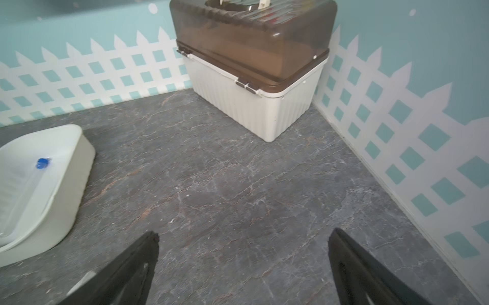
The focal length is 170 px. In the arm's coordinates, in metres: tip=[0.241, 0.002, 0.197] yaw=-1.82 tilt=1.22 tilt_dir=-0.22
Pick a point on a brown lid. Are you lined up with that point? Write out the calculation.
Brown lid: at (253, 61)
Spot straight below the gripper: (250, 289)
Offset right in the picture: about 0.019 m
Offset up in the picture: about 0.271 m
Picture right, in the arm's axes = (cos(yaw), sin(yaw)) = (cos(-1.82), sin(-1.82)) = (-0.247, -0.969)
Picture up, in the arm's axes = (-sin(yaw), cos(yaw)) = (0.969, -0.247)
Move = offset right * picture right + offset up * picture up = 0.019 * (-0.247, -0.969) + 0.271 * (0.969, -0.247) = (0.258, -0.085) m
Target = tip + move = (0.241, 0.002) + (0.258, -0.085) = (0.499, -0.083) m
Distance to move = sqrt(0.258^2 + (-0.085)^2) = 0.272 m
Lined up (within 0.02 m)? 0.272 >= 0.02, so no
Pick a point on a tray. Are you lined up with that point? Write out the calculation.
Tray: at (65, 200)
Spot straight below the gripper: (250, 289)
Offset right in the picture: about -0.307 m
Offset up in the picture: about 0.106 m
Picture right, in the arm's axes = (cos(yaw), sin(yaw)) = (cos(-1.82), sin(-1.82)) = (-0.247, -0.969)
Picture up, in the arm's axes = (-sin(yaw), cos(yaw)) = (0.969, -0.247)
Move = offset right * picture right + offset up * picture up = -0.307 * (-0.247, -0.969) + 0.106 * (0.969, -0.247) = (0.179, 0.271) m
Target = tip + move = (0.241, 0.002) + (0.179, 0.271) = (0.420, 0.273) m
Distance to move = sqrt(0.179^2 + 0.271^2) = 0.325 m
Lined up (within 0.02 m)? 0.325 >= 0.02, so no
